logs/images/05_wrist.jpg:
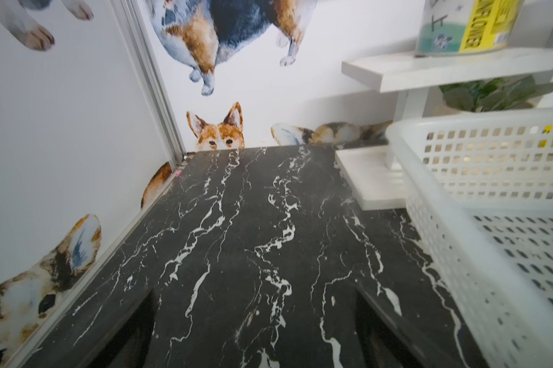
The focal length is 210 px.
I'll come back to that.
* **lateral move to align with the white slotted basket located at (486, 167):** 25.7 centimetres right
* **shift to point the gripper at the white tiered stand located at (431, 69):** 16.8 centimetres right, 8.8 centimetres up
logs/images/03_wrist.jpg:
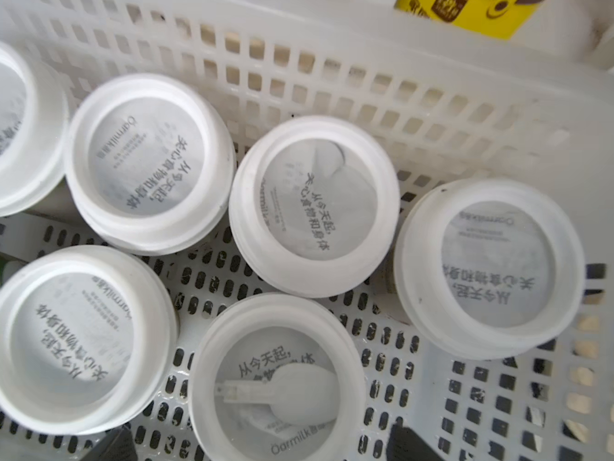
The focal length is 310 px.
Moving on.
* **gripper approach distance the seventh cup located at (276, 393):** 2.7 centimetres
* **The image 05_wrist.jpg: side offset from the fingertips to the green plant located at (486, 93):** 30.5 centimetres right
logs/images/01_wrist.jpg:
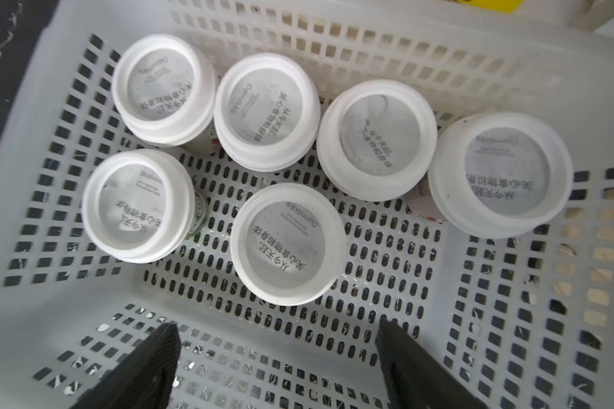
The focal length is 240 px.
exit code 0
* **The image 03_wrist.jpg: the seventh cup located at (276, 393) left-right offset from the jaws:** 0.5 centimetres right
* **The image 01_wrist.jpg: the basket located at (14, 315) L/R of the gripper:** Left
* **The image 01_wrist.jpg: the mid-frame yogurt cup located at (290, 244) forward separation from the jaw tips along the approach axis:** 6.0 centimetres
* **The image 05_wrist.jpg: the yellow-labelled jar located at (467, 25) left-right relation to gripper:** Right
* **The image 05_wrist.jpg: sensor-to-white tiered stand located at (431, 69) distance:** 19.8 centimetres
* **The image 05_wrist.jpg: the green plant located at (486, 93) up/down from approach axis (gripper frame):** 6.1 centimetres up
